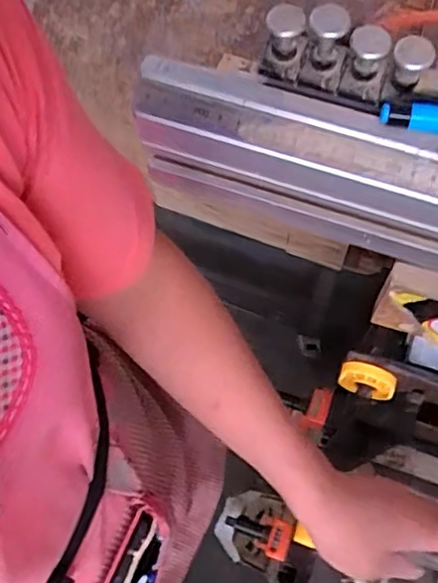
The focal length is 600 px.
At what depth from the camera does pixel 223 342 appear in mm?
427

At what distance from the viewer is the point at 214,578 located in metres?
1.289

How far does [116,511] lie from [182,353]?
0.481ft

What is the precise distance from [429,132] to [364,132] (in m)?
0.032

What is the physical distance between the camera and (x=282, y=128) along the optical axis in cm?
29.4

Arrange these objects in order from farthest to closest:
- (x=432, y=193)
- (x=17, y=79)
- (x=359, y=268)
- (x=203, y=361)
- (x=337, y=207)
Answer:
(x=359, y=268), (x=203, y=361), (x=337, y=207), (x=432, y=193), (x=17, y=79)

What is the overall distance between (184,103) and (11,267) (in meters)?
0.117

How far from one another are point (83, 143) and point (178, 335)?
6.54 inches

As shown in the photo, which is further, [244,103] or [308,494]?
[308,494]

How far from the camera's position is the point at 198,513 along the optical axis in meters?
0.790

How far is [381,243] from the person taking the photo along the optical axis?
34.2 centimetres

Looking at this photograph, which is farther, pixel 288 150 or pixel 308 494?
pixel 308 494

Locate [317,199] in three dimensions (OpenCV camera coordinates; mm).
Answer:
(56, -52, 331)

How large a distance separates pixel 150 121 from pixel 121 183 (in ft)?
0.169

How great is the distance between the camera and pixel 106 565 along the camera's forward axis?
18.39 inches

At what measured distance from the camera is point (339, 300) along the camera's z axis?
1.276 metres

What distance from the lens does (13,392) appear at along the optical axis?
0.287 m

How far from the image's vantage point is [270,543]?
2.628ft

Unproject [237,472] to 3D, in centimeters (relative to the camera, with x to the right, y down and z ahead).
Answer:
(3.6, 33.5, 111.2)

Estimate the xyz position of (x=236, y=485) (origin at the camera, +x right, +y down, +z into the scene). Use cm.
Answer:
(3.5, 36.0, 111.7)

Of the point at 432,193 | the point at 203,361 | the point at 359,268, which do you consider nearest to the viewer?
the point at 432,193

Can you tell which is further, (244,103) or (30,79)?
(244,103)

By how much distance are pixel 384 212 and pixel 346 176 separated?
3.3 centimetres
